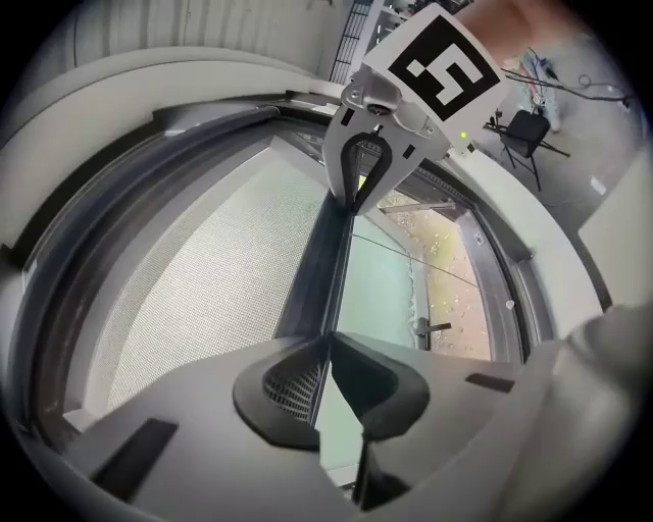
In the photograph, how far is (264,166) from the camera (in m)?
0.40

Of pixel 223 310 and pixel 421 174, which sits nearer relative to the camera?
pixel 223 310

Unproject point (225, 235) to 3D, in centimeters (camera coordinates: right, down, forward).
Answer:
(-19.3, -4.8, 27.0)

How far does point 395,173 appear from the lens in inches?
5.20

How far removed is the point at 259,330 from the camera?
0.781ft

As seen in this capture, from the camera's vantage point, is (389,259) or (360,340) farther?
(389,259)

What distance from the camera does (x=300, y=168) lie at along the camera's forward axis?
1.602 ft

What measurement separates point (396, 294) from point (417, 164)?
453 mm

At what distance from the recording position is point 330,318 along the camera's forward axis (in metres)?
0.12

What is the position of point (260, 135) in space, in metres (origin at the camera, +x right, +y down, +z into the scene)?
(-0.176, -0.344, 0.340)

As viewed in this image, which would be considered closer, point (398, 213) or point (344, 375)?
point (344, 375)

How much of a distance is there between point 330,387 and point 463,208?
2.349 ft

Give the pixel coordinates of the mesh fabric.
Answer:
(203, 274)

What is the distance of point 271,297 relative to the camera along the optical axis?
274 millimetres

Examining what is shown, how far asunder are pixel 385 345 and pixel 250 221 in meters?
0.33

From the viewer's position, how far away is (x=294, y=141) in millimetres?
433

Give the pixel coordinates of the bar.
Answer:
(316, 259)

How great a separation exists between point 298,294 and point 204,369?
0.08m

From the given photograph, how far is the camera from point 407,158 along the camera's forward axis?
11.9cm
